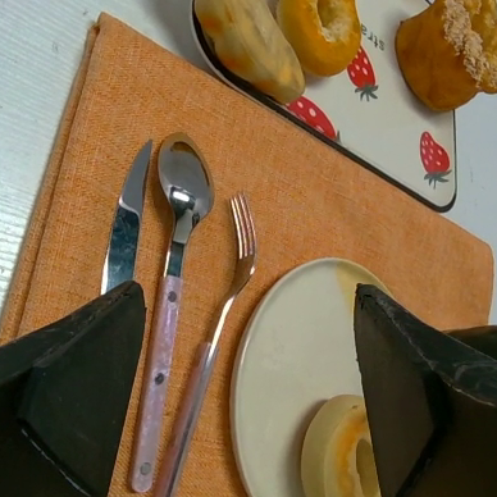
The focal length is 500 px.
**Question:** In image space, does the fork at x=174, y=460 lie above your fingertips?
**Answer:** Nope.

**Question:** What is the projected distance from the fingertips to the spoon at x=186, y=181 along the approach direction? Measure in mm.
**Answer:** Roughly 140 mm ahead of the tips.

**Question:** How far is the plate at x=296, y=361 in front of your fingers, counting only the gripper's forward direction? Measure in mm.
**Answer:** 74 mm more.

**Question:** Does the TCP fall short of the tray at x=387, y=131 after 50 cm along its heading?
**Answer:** nope

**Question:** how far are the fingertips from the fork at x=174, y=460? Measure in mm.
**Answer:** 168 mm.

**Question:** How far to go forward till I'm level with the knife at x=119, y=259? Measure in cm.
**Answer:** 8.4 cm or so.

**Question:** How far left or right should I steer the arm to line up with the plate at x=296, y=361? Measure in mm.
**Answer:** Approximately 26 mm right.

